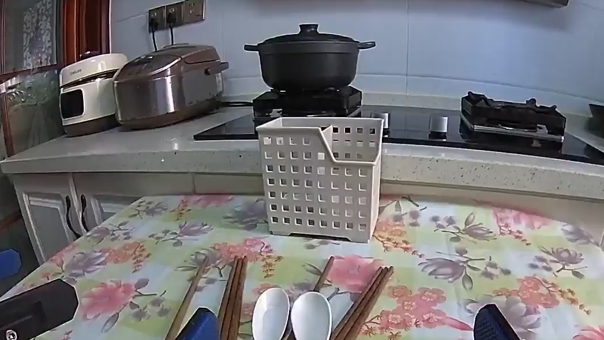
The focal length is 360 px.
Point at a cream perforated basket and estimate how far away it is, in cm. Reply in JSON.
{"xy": [321, 167], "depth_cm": 42.5}
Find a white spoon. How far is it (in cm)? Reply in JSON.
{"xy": [270, 315], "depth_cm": 30.6}
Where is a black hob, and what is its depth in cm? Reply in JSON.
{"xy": [404, 133], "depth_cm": 60.9}
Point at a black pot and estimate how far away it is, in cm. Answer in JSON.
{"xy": [308, 59], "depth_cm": 67.3}
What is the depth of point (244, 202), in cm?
57.6
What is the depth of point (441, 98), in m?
0.994
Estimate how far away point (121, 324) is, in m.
0.296
